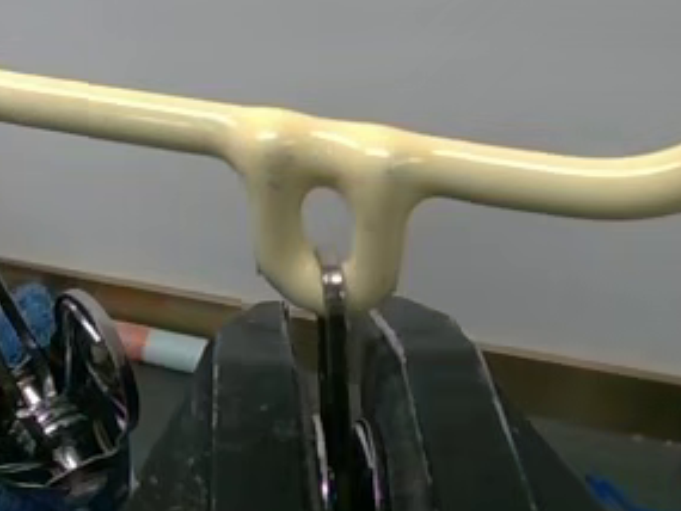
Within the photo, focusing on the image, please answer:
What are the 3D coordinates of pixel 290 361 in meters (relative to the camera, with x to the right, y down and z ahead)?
(-0.004, 0.009, 0.081)

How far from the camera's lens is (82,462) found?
0.10 meters

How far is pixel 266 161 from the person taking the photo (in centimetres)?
8.6

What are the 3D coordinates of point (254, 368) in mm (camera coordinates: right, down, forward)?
(-7, 10, 79)

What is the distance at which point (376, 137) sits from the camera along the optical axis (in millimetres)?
86

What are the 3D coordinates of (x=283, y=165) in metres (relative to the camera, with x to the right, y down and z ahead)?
(-0.005, -0.008, 0.086)

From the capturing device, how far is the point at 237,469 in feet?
0.23

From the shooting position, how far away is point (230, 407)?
0.246 ft

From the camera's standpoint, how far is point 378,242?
8.5cm

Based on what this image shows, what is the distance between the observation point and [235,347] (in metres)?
0.08

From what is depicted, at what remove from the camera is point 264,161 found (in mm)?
86

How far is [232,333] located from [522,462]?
0.091ft

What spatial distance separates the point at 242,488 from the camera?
0.222 ft
